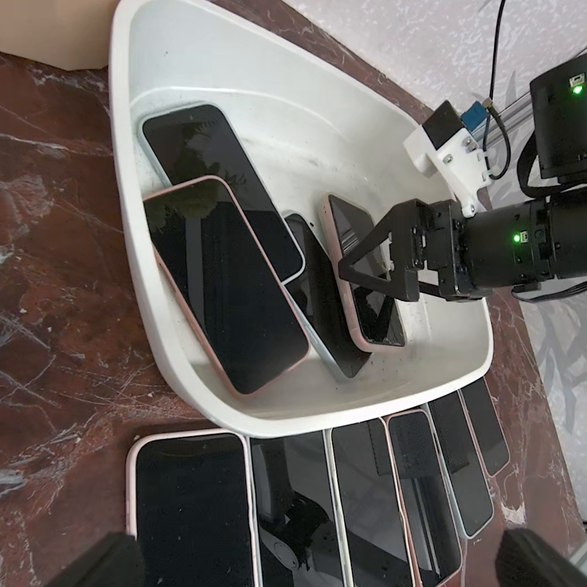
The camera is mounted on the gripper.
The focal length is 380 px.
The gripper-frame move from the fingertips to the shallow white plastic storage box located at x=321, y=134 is 0.2 inches to the right, 3.4 inches up and 14.9 inches forward.
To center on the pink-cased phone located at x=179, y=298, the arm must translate left.
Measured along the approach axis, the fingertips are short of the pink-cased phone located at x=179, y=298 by 7.1 inches.
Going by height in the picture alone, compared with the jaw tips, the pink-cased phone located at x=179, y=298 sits higher.
